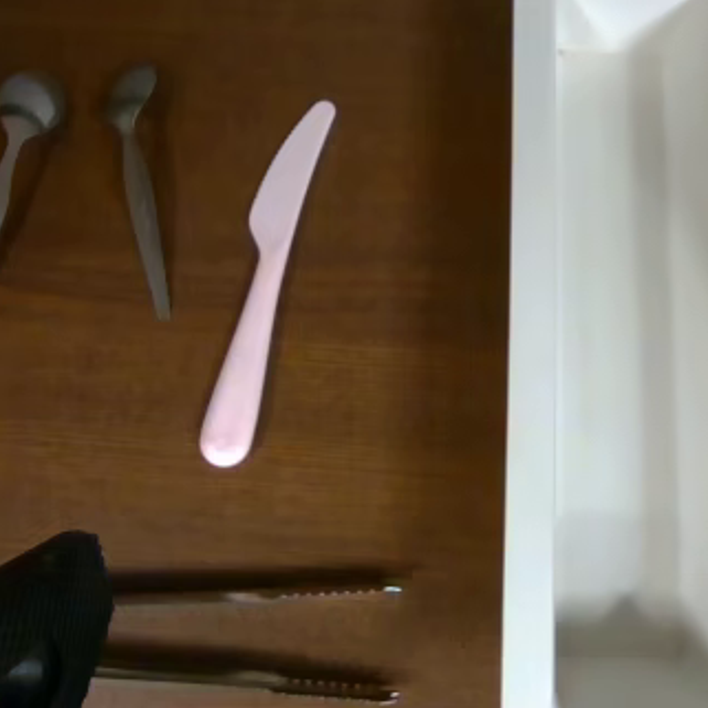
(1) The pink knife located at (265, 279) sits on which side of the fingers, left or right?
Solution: left
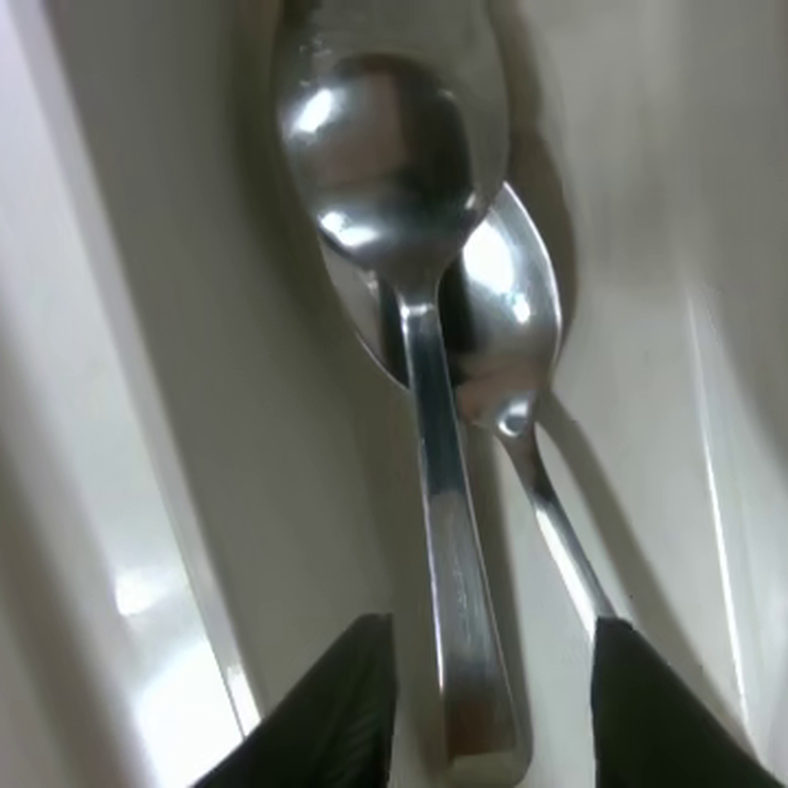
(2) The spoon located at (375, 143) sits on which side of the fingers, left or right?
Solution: left
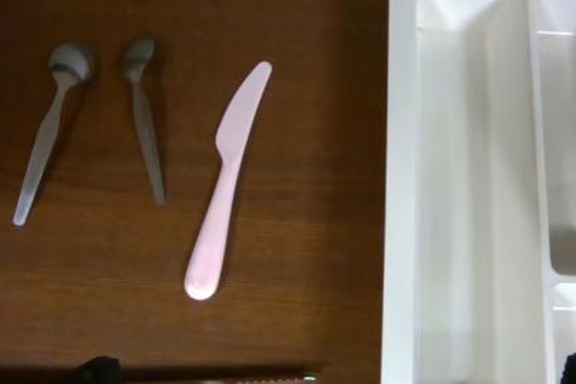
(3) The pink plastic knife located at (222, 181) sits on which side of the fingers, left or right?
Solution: left
